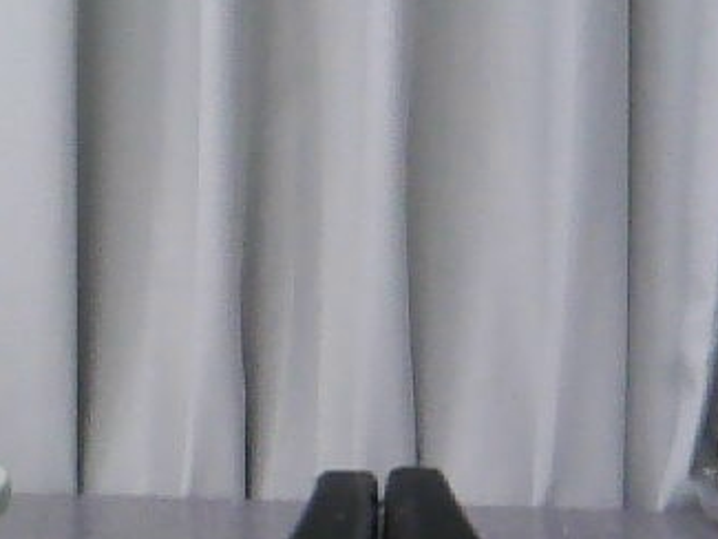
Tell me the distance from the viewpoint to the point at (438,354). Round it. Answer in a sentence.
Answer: That's 82 centimetres.
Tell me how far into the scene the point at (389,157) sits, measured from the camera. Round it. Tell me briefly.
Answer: Close to 78 centimetres.
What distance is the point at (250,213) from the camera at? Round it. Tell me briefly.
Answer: Roughly 80 centimetres.
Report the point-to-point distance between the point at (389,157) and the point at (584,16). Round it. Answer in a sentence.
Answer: The distance is about 17 centimetres.
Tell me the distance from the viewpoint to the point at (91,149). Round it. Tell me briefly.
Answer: About 80 centimetres.
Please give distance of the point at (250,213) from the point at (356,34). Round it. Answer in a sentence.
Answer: My estimate is 15 centimetres.
